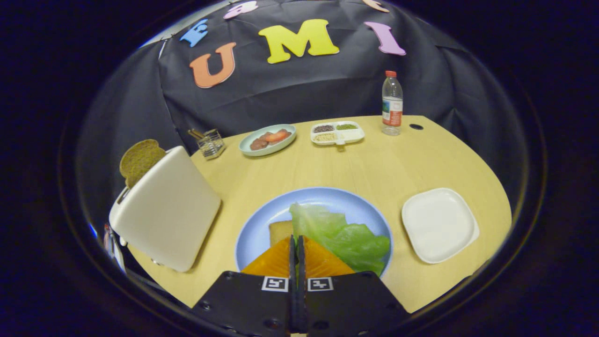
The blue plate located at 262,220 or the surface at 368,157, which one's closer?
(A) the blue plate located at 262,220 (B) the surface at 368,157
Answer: (A) the blue plate located at 262,220
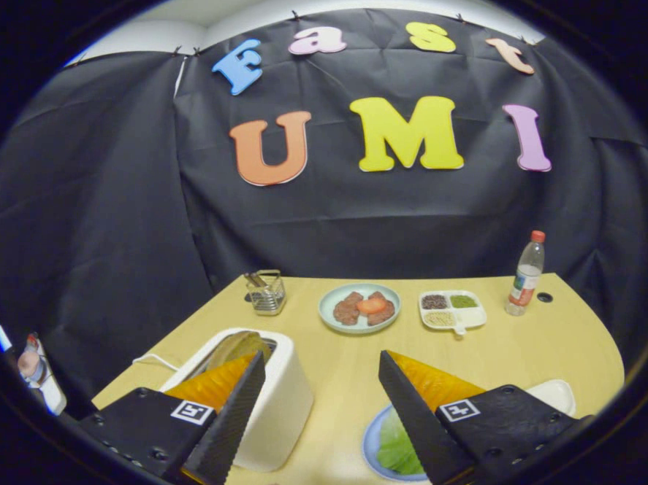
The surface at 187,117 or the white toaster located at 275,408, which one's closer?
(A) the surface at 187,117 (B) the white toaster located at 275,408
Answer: (B) the white toaster located at 275,408
